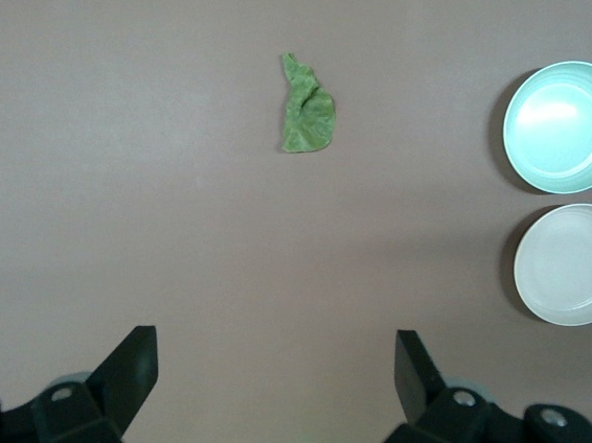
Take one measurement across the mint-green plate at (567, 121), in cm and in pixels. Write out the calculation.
Physical size ≈ 19.7 cm
Edge pixels: (567, 62), (567, 192)
Size in the image = 192 − 62 = 130 px
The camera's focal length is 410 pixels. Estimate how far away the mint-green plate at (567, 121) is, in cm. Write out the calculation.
Distance = focal length × physical size / size in the image = 410 × 19.7 / 130 = 62.1 cm
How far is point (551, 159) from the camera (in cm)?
62.7
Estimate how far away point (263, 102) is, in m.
0.620
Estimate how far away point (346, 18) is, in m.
0.608
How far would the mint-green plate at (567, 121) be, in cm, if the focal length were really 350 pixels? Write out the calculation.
Distance = focal length × physical size / size in the image = 350 × 19.7 / 130 = 53.0 cm
